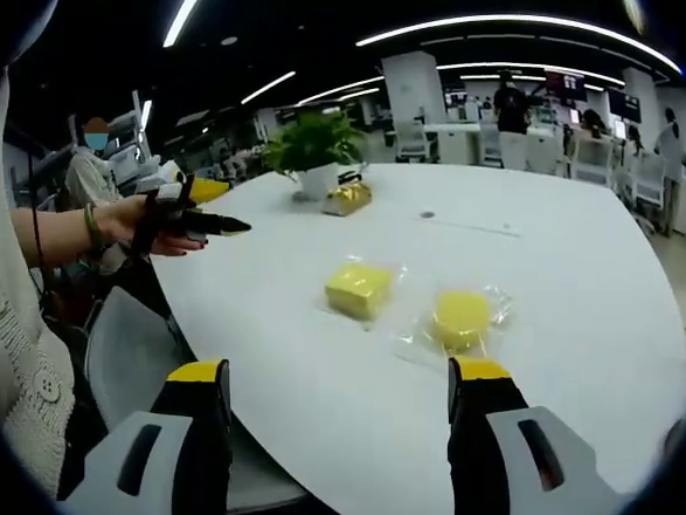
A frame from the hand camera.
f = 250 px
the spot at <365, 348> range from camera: 31.4 cm
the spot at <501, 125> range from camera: 201.3 cm
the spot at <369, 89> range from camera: 456.3 cm
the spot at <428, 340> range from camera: 29.9 cm
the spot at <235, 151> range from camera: 497.5 cm
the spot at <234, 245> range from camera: 73.2 cm
